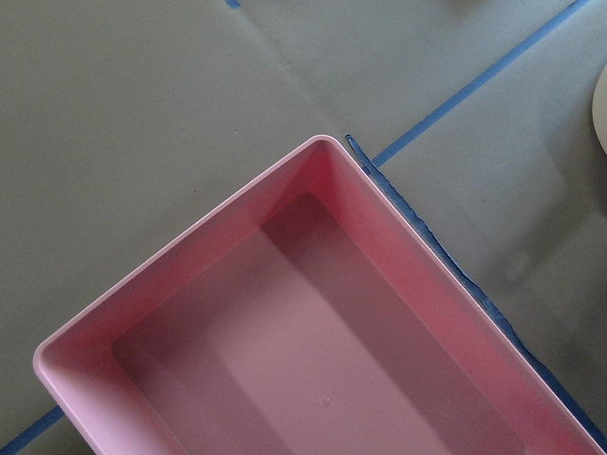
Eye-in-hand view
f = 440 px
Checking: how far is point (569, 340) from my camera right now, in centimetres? It's about 39.7 cm away.
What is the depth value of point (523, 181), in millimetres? The camera is 421 mm from point (523, 181).
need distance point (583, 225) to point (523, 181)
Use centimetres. They're about 7.1 cm apart.
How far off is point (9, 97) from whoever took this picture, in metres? Close to 0.389 m.
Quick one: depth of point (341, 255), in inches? About 15.2 in from the camera.
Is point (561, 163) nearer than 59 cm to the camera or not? yes
